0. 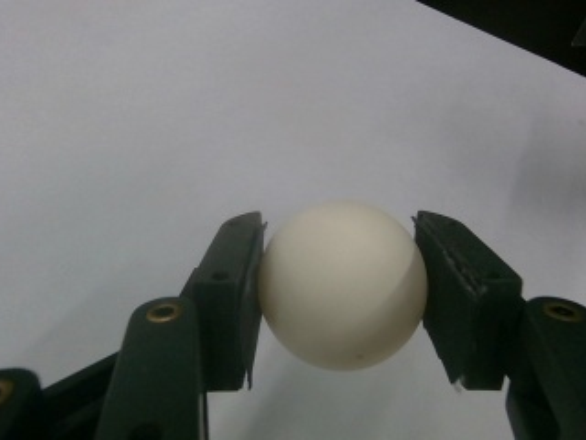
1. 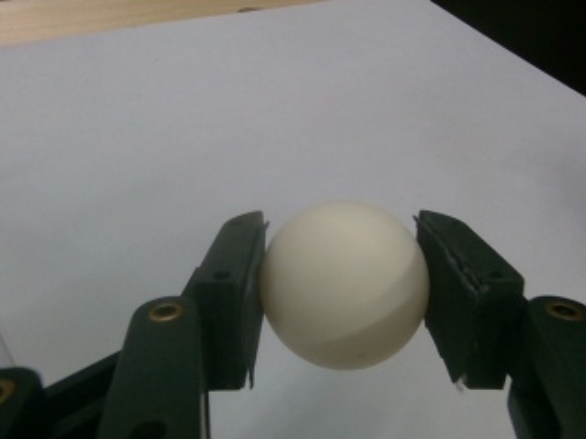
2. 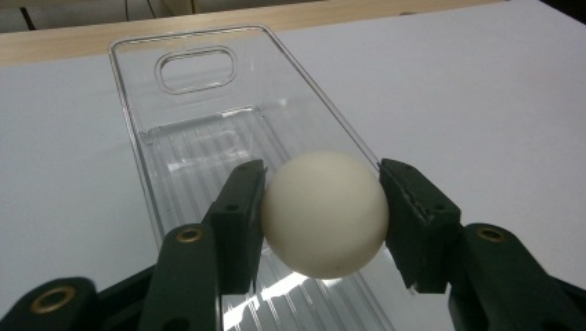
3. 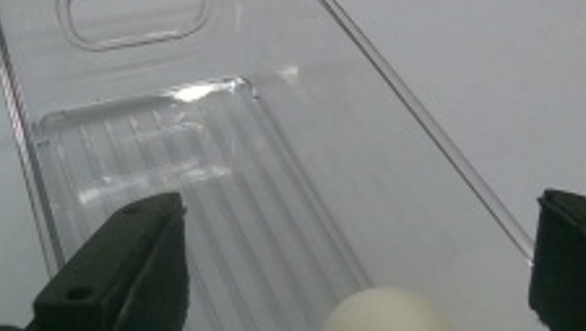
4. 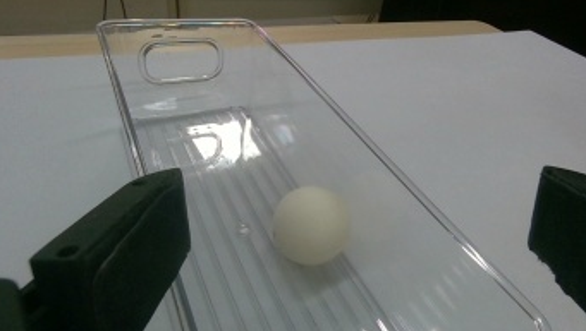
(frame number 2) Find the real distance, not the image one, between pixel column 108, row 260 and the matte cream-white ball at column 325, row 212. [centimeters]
Roughly 15.7 centimetres.
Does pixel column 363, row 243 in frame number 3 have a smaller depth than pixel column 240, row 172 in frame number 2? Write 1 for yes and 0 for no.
0
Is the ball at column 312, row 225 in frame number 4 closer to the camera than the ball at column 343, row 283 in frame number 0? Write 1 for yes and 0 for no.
0
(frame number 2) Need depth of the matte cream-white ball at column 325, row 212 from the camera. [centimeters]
Roughly 7.1 centimetres.
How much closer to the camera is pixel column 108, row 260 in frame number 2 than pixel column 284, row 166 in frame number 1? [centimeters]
9.5 centimetres.
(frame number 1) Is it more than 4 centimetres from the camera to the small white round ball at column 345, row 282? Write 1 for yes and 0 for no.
1
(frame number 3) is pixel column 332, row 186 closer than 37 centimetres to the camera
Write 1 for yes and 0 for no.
1
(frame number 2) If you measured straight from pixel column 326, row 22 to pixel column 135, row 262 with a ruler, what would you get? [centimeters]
Roughly 38.3 centimetres.
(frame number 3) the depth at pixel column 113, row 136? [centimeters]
Roughly 23.3 centimetres.
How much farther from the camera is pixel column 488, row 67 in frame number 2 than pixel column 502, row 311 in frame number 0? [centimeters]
29.8 centimetres.
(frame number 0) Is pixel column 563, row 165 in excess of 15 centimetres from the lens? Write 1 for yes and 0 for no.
1
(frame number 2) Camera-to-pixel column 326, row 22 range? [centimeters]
Roughly 42.0 centimetres.
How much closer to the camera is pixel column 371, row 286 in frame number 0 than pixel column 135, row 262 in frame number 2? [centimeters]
10.2 centimetres.
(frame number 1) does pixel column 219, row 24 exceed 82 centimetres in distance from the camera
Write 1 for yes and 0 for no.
0
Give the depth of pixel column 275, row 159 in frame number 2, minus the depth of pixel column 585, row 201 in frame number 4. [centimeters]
16.0 centimetres.
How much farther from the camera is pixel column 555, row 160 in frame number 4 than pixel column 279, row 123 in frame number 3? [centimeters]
6.8 centimetres.
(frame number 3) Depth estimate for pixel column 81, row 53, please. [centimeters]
Roughly 22.4 centimetres.
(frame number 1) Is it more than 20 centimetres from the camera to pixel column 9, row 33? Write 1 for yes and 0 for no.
1
